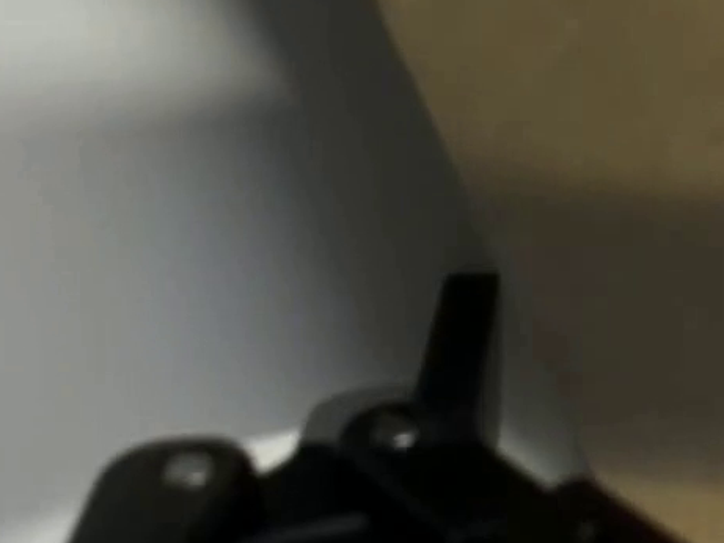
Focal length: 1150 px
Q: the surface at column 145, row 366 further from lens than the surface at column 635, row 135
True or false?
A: True.
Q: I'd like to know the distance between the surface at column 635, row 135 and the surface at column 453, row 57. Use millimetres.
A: 21 millimeters.
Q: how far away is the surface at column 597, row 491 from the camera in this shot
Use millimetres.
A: 99 millimeters.
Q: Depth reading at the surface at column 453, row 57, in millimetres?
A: 123 millimeters.
